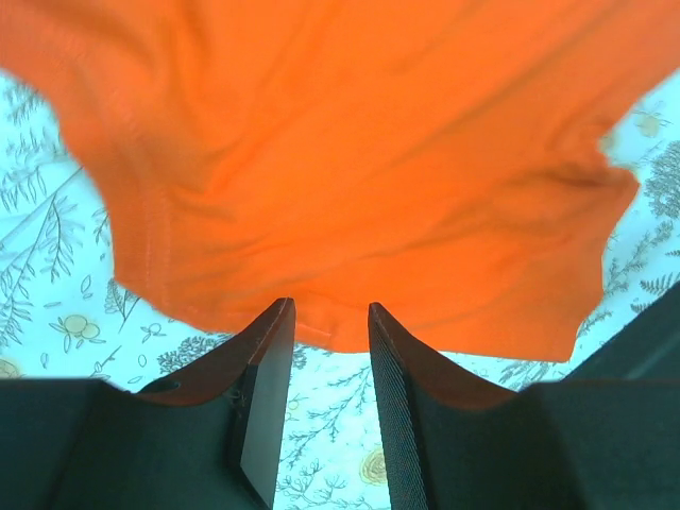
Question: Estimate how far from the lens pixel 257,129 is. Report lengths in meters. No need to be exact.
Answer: 0.20 m

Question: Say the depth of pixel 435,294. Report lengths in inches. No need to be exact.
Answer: 10 in

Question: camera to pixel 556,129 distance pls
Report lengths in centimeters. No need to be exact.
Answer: 25 cm

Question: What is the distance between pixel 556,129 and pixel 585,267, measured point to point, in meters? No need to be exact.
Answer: 0.10 m

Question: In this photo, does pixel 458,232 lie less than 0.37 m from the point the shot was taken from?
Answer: Yep

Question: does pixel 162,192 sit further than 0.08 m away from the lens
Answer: Yep

